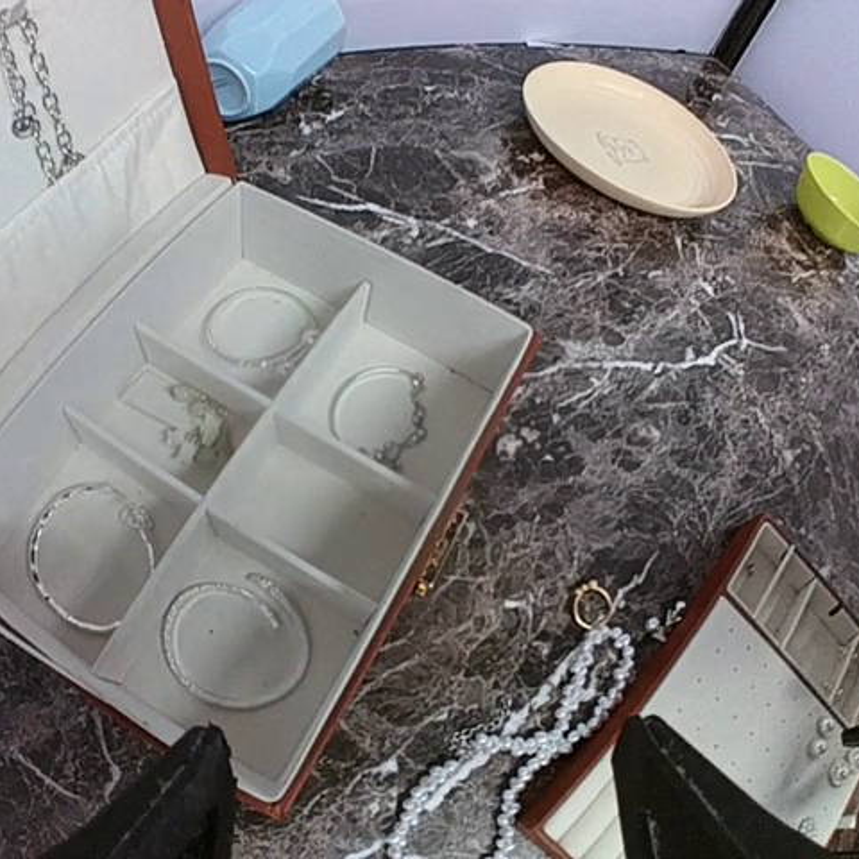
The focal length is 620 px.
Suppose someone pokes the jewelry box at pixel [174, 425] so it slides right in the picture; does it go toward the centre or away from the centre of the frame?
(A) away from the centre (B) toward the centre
B
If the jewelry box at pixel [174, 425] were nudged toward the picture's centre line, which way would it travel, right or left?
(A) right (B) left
A
